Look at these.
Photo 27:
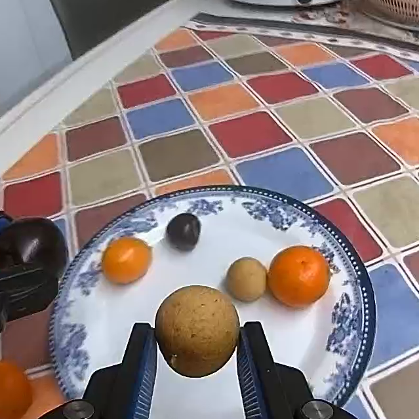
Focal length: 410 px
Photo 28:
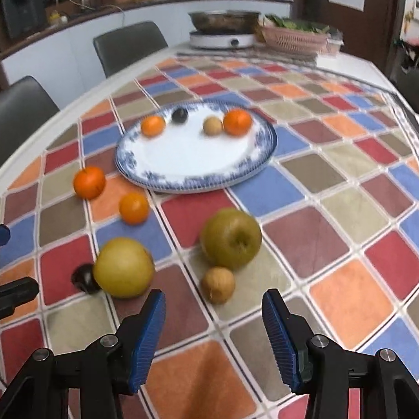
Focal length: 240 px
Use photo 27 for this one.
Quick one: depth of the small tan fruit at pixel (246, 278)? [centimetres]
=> 25.7
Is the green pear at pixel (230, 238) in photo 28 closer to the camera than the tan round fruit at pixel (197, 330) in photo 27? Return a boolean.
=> False
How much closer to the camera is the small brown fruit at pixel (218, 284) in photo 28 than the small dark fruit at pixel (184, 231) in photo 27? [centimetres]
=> 12.1
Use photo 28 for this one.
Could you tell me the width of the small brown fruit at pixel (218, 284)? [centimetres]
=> 2.6
